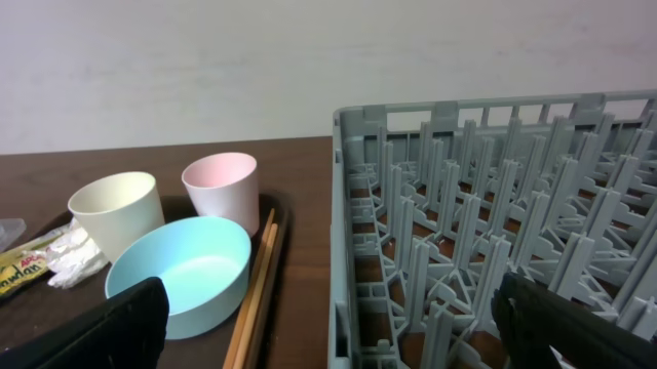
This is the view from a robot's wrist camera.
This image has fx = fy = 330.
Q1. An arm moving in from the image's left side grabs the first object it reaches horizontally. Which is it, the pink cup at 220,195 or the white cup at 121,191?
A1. the white cup

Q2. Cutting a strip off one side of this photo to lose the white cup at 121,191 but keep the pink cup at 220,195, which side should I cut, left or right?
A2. left

